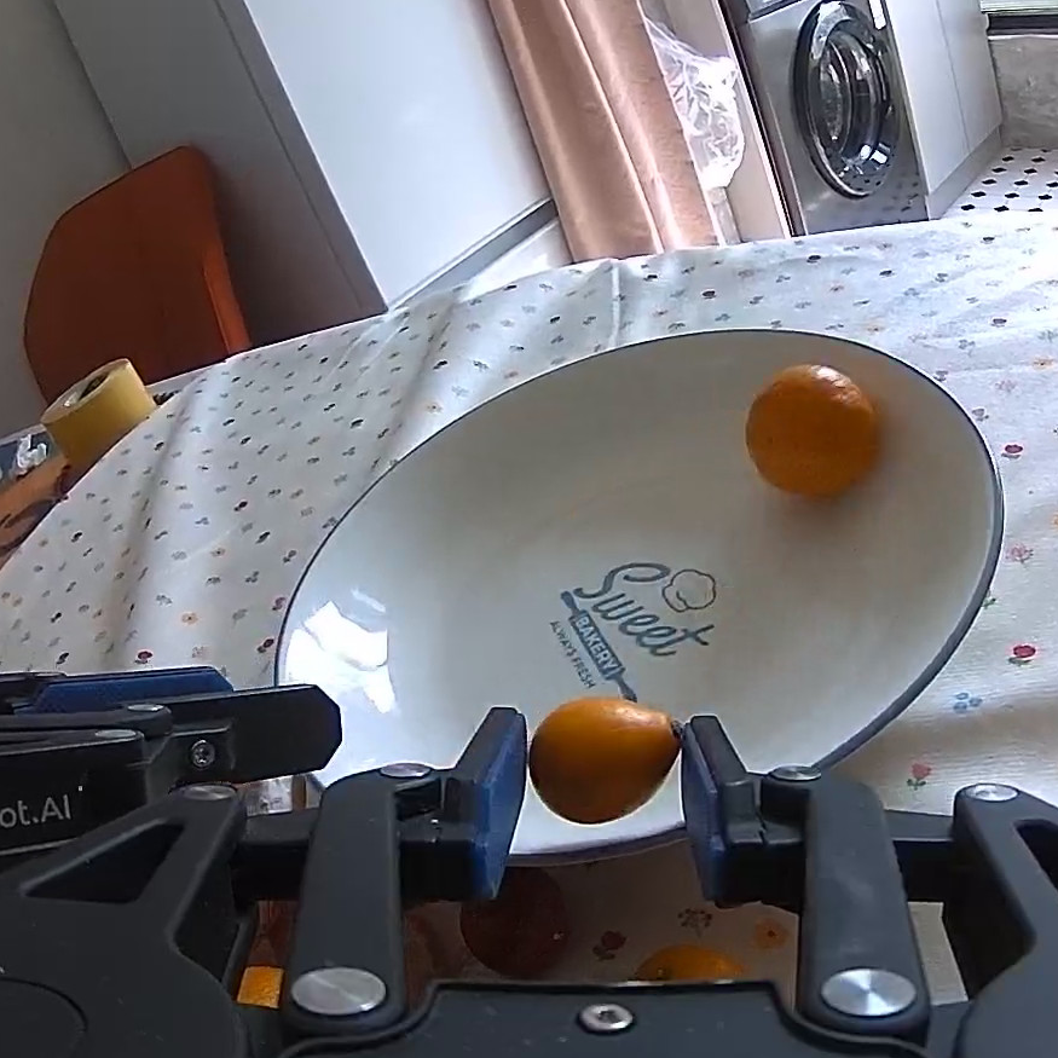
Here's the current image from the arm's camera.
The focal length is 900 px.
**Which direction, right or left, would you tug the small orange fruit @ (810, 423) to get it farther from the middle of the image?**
right

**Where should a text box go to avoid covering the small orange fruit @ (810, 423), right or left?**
left

